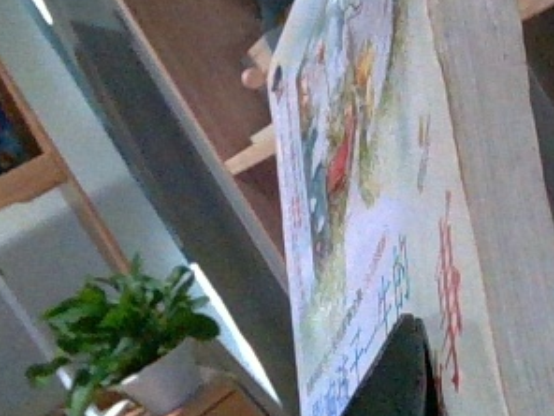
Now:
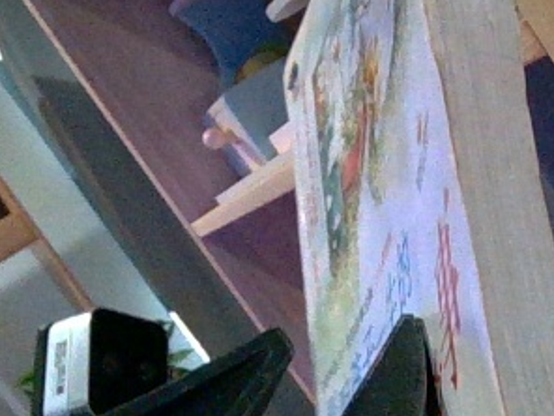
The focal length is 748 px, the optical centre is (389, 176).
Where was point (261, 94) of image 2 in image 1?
hidden
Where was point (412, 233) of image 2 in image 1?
moved
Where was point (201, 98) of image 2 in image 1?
[242, 39]
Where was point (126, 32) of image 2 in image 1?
out of view
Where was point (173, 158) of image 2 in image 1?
[211, 96]
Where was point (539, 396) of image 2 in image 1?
on the gripper
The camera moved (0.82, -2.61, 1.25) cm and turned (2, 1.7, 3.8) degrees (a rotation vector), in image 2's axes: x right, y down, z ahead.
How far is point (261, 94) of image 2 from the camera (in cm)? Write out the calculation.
Same point in image 1: hidden, so can't triangulate
Depth by eye ≈ 73.7 cm
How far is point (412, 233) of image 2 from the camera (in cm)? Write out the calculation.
Same point in image 1: it moved, so can't triangulate
Depth by eye ≈ 10.0 cm
